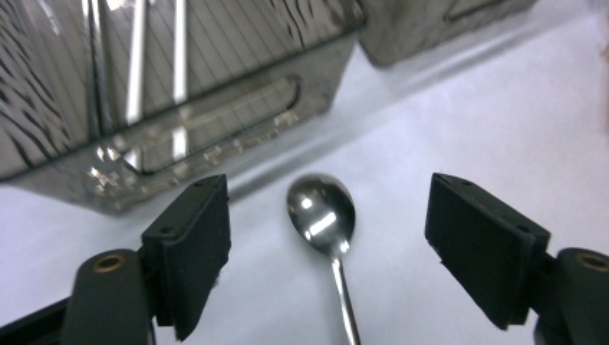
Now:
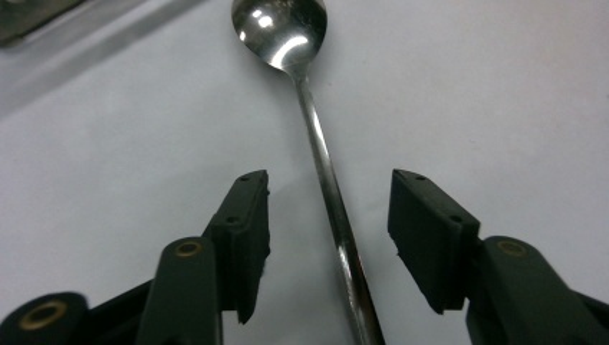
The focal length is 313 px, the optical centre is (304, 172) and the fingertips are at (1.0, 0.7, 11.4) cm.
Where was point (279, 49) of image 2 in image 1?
[314, 224]
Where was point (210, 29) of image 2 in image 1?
[268, 209]
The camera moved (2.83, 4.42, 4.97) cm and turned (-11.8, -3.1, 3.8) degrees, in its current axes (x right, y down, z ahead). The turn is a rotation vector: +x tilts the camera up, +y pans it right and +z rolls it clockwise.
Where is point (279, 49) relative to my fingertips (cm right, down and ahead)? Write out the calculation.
In image 1: (314, 224)
Lens distortion: small
Without the rotation = (314, 224) rotated by (11.8, 3.1, -3.8) degrees = (332, 158)
Shift in y = 158 - 49 = 109 px
Pixels from centre = 158 - 172 = -14 px
Depth = (focal length * move down - pixels from centre * move ahead) / shift = (313 * 4.42 - (-14) * 4.97) / 109 = (1383.46 - (-69.58)) / 109 = 1453.04 / 109 = 13.3 cm
Right of the camera = (x - centre x) * depth / focal length = (279 - 304) * 13.3 / 313 = -1.1 cm
Down from the camera = (y - centre y) * depth / focal length = (49 - 172) * 13.3 / 313 = -5.2 cm
From the fingertips = (right, down, depth) - fingertips = (-1.1, -5.2, 13.3) - (1.0, 0.7, 11.4) = (-2.1, -5.9, 1.9) cm
Between the fingers? no
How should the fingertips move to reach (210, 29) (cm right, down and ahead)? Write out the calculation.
In image 1: (268, 209)
Lens distortion: small
Without the rotation = (268, 209) rotated by (11.8, 3.1, -3.8) degrees = (286, 146)
Shift in y = 146 - 29 = 117 px
Pixels from centre = 146 - 172 = -26 px
Depth = (focal length * move down - pixels from centre * move ahead) / shift = (313 * 4.42 - (-26) * 4.97) / 117 = (1383.46 - (-129.22)) / 117 = 1512.68 / 117 = 12.9 cm
Right of the camera = (x - centre x) * depth / focal length = (210 - 304) * 12.9 / 313 = -3.9 cm
Down from the camera = (y - centre y) * depth / focal length = (29 - 172) * 12.9 / 313 = -5.9 cm
From the fingertips = (right, down, depth) - fingertips = (-3.9, -5.9, 12.9) - (1.0, 0.7, 11.4) = (-4.9, -6.6, 1.5) cm
Between the fingers? no
